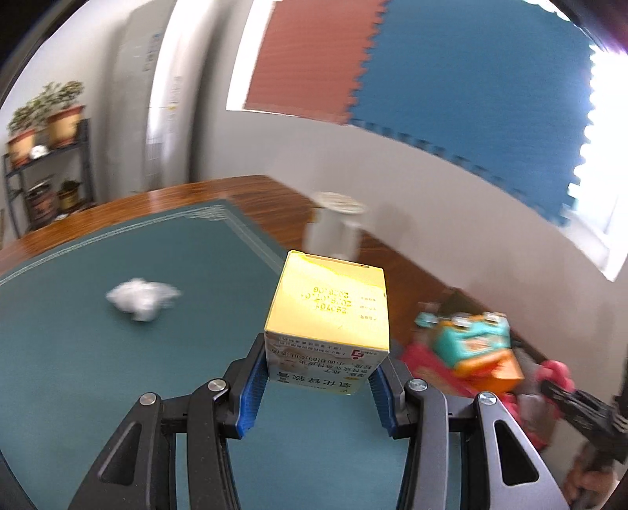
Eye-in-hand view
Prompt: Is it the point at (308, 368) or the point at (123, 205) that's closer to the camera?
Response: The point at (308, 368).

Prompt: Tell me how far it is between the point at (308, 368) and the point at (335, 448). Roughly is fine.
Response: 155 millimetres.

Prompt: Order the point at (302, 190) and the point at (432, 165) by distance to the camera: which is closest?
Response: The point at (432, 165).

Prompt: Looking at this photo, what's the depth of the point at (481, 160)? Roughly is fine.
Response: 351 millimetres.

